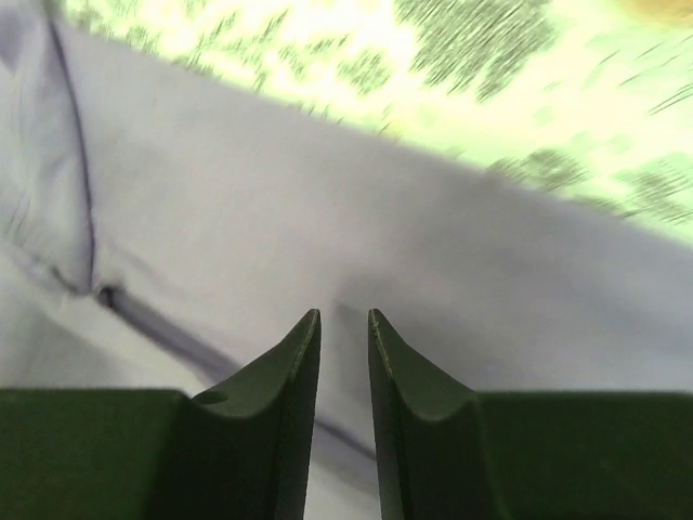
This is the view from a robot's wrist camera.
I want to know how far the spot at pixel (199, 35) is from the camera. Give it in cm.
19.7
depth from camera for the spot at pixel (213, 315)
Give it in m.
0.199
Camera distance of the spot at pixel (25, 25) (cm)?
24.8
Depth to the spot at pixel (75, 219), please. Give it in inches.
9.2
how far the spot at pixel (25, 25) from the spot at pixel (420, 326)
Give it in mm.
285
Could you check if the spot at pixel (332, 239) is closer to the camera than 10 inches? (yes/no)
Yes.
